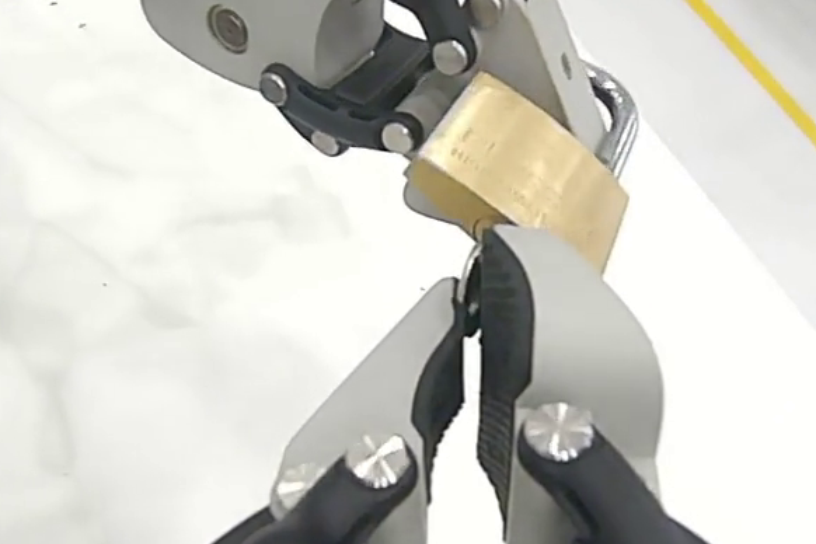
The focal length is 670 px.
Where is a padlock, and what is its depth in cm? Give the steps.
Position in the image: (526, 177)
Opposite edges: (434, 129), (616, 238)
Apparent size = sqrt((616 - 434)^2 + (238 - 129)^2) = 212 px
Physical size: about 4.6 cm
Distance from the camera = focal length * physical size / apparent size = 670 * 4.6 / 212 = 14.5 cm
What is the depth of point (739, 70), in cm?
208.9
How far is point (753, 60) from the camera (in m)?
2.153
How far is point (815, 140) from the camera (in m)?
2.024
